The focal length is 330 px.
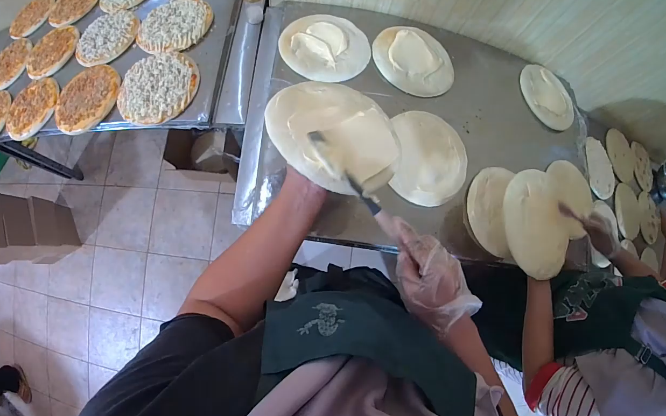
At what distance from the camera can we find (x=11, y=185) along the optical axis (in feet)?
3.890

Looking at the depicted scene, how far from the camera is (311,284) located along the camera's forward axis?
0.520 metres

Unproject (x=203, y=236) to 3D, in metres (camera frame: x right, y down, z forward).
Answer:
(-0.531, 0.111, 1.287)

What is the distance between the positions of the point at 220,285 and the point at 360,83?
531 millimetres

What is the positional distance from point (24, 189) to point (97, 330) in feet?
2.923

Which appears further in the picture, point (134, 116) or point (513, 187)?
point (134, 116)

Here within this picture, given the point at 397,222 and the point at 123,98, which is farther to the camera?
the point at 123,98

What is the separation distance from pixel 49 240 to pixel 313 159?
129.8 centimetres

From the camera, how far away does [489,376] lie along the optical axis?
1.086 ft

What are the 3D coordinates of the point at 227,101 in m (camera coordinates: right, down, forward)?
(-0.224, -0.243, 0.687)

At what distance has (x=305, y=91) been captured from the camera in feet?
1.519

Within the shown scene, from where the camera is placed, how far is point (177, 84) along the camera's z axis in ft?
2.040

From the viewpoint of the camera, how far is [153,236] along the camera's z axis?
129.2 centimetres

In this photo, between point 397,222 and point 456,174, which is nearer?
point 397,222

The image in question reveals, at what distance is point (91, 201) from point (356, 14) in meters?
1.391

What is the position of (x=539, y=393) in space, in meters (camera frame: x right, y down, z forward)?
(0.393, 0.303, 0.441)

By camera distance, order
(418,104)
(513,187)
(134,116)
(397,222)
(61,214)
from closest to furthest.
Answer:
(397,222), (513,187), (134,116), (418,104), (61,214)

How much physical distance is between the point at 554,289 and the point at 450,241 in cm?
25.8

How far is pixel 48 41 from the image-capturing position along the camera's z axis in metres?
0.619

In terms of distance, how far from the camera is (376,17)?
751 mm

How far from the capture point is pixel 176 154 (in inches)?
45.67

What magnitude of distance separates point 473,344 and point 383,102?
530 millimetres

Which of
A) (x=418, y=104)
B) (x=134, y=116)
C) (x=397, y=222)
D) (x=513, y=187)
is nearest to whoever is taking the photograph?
(x=397, y=222)
